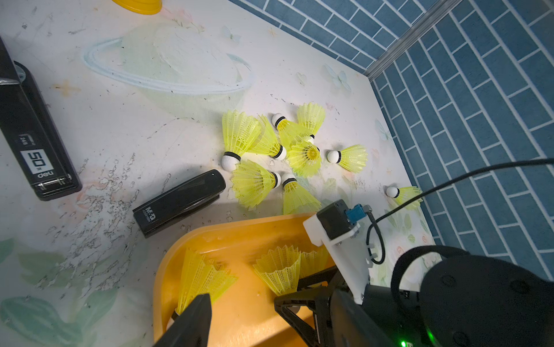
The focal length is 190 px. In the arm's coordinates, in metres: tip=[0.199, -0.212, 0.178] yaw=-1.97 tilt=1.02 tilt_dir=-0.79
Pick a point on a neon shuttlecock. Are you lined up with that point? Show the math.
Neon shuttlecock: at (351, 158)
Where the gripper would land if it went straight down: (204, 289)
Offset right in the image: about 0.290 m
Offset up in the image: about 0.241 m
Image right, in the arm's axes = (cos(yaw), sin(yaw)) = (cos(-1.97), sin(-1.97)) = (-0.389, -0.921)
Image up, in the arm's axes = (-sin(yaw), cos(yaw)) = (0.921, -0.389)
Move = offset right * image right + offset up * image up = 0.290 * (-0.389, -0.921) + 0.241 * (0.921, -0.389) = (0.109, -0.361) m
Target = tip + move = (0.199, -0.212) + (0.109, -0.361) = (0.308, -0.573) m
Distance to move = sqrt(0.109^2 + (-0.361)^2) = 0.377 m
Lined up (within 0.02 m)? 0.377 >= 0.02, so no
